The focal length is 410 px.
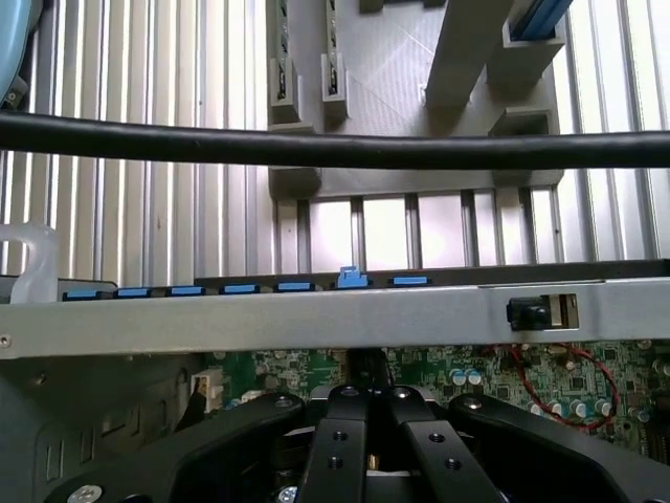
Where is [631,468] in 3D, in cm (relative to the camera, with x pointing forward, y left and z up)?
(7.7, -5.6, -4.0)

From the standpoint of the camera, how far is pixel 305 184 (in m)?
0.294

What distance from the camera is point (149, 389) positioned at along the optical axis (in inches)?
8.90

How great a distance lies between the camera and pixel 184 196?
31.5 cm

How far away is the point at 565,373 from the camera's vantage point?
0.839 feet

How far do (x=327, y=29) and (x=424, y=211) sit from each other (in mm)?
147

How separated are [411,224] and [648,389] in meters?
0.179

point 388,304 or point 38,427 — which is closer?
point 388,304

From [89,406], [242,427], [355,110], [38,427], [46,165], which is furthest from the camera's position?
[46,165]

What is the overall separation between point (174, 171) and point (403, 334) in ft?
0.856

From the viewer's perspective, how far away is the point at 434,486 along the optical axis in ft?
0.234

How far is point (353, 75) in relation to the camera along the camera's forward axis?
30.7 cm

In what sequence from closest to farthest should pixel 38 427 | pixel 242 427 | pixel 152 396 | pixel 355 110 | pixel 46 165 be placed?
1. pixel 242 427
2. pixel 38 427
3. pixel 152 396
4. pixel 355 110
5. pixel 46 165

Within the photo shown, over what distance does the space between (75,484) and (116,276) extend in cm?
26.7

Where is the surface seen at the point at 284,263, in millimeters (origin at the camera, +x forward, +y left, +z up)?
(302, 37, -5)

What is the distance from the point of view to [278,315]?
12.3cm

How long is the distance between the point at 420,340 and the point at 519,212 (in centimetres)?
21.1

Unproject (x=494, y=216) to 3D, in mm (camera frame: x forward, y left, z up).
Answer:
(293, -114, 28)

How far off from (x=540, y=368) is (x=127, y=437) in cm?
24.1

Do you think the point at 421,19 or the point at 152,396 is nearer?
the point at 152,396

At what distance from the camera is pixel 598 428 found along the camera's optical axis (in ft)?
0.819

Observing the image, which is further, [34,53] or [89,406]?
[34,53]

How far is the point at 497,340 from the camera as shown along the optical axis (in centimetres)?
11.8
